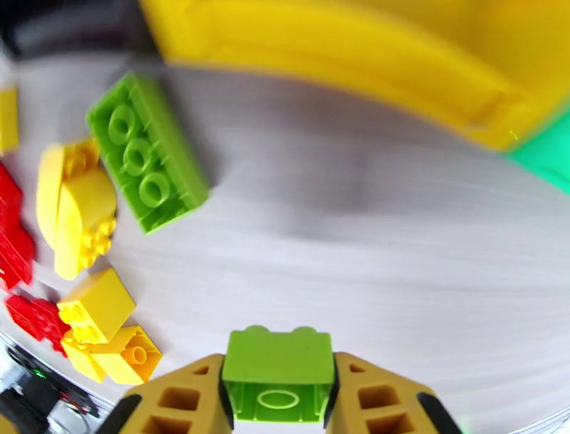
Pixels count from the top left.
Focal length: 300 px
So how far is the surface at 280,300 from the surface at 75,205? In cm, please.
11.5
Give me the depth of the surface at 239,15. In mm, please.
65
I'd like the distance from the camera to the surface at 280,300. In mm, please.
155
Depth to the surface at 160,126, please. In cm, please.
10.6
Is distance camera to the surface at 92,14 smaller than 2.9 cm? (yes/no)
No
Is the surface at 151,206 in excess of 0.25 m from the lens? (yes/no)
No
